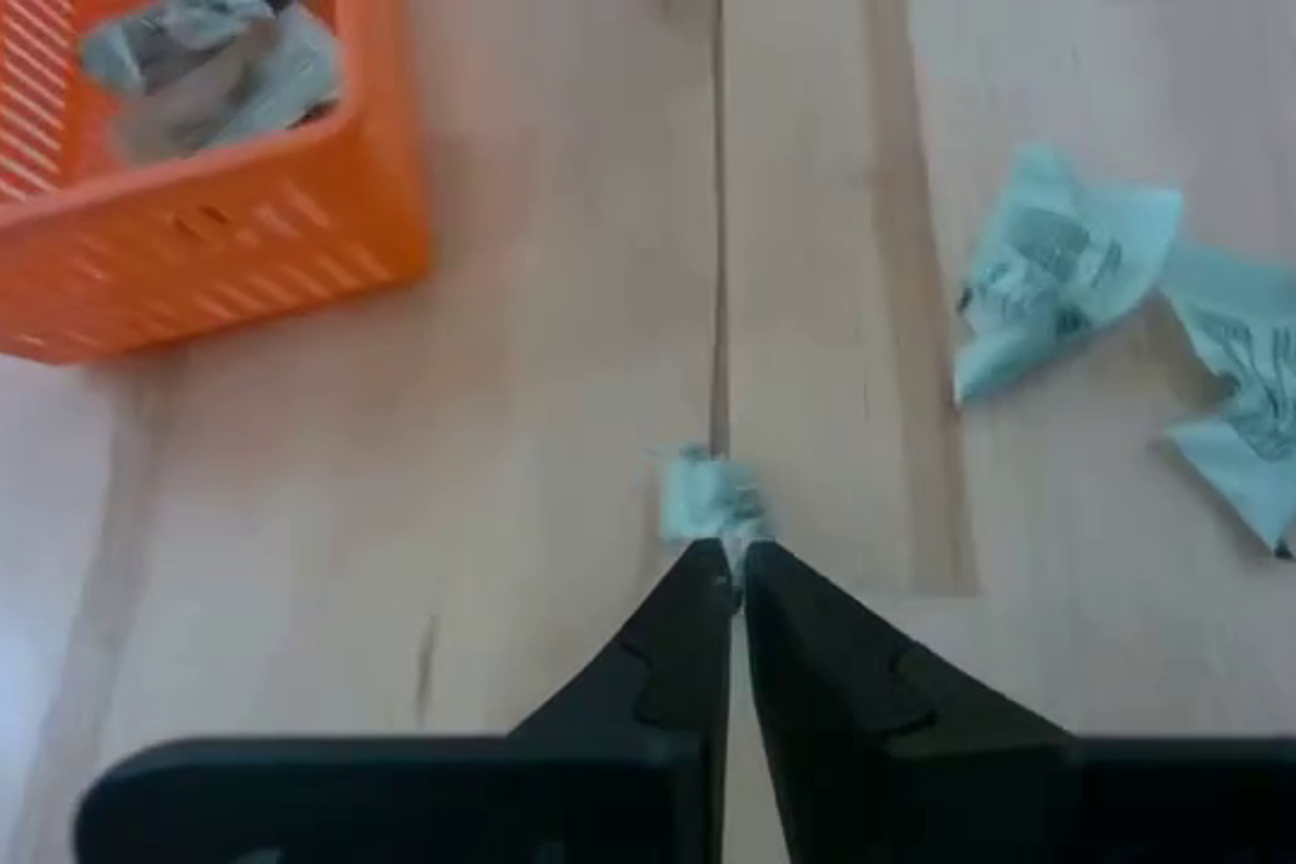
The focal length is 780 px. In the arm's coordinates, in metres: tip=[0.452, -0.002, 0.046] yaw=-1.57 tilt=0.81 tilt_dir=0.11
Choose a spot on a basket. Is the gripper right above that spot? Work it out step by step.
Basket: pixel (75, 255)
Spot straight below the gripper: (745, 624)
Error right in the image ≈ -0.111 m
Error up in the image ≈ 0.054 m
Image right, in the arm's axes = (cos(yaw), sin(yaw)) = (cos(-1.57), sin(-1.57)) = (0.001, -1.000)
Image up, in the arm's axes = (-sin(yaw), cos(yaw)) = (1.000, 0.001)
Move = error right × image right + error up × image up = -0.111 × (0.001, -1.000) + 0.054 × (1.000, 0.001) = (0.054, 0.111) m
Target = tip + move = (0.452, -0.002) + (0.054, 0.111) = (0.506, 0.109) m
Distance to move = √(0.054² + 0.111²) = 0.123 m
Lined up (within 0.02 m)? 0.123 ≥ 0.02, so no
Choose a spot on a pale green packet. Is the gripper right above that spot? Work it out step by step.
Pale green packet: pixel (1078, 238)
Spot straight below the gripper: (745, 624)
Error right in the image ≈ 0.066 m
Error up in the image ≈ 0.068 m
Image right, in the arm's axes = (cos(yaw), sin(yaw)) = (cos(-1.57), sin(-1.57)) = (0.001, -1.000)
Image up, in the arm's axes = (-sin(yaw), cos(yaw)) = (1.000, 0.001)
Move = error right × image right + error up × image up = 0.066 × (0.001, -1.000) + 0.068 × (1.000, 0.001) = (0.068, -0.066) m
Target = tip + move = (0.452, -0.002) + (0.068, -0.066) = (0.520, -0.068) m
Distance to move = √(0.068² + (-0.066)²) = 0.095 m
Lined up (within 0.02 m)? 0.095 ≥ 0.02, so no
